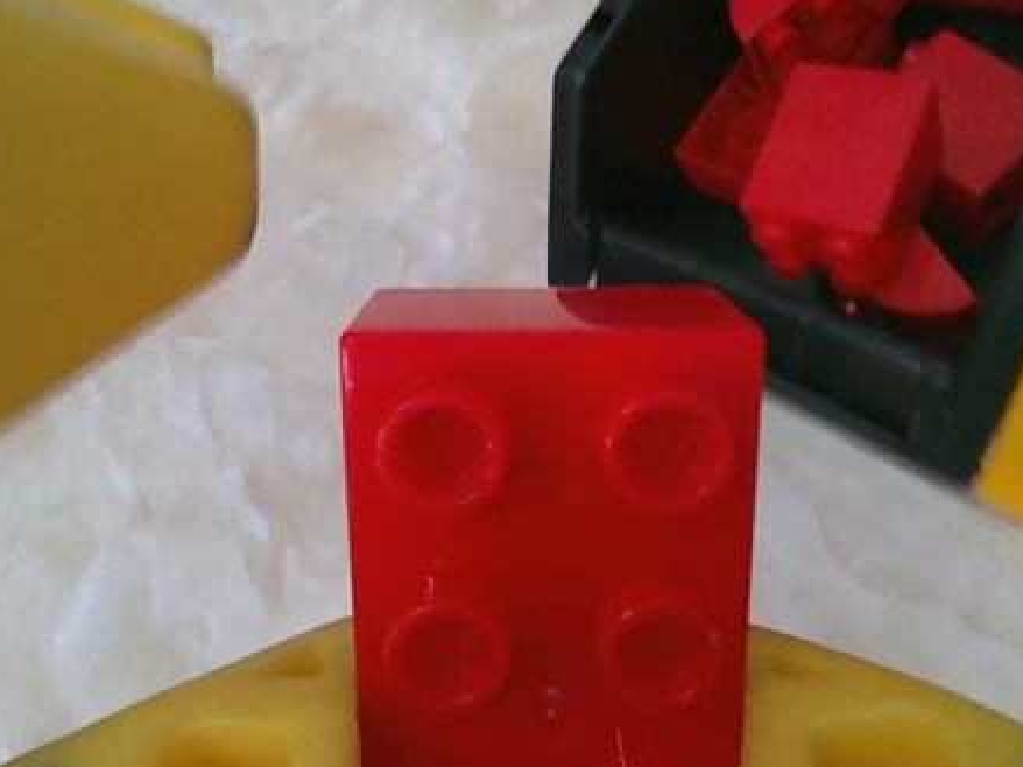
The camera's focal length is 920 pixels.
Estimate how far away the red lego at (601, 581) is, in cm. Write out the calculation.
Actual size ≈ 2.9 cm
Endpoints: (353, 581), (749, 581)
Size in the image = 749 - 353 = 396 px
Distance from the camera = focal length × actual size / size in the image = 920 × 2.9 / 396 = 6.7 cm
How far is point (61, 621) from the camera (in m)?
0.330
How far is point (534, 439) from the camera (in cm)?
6.6
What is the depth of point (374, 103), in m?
0.363
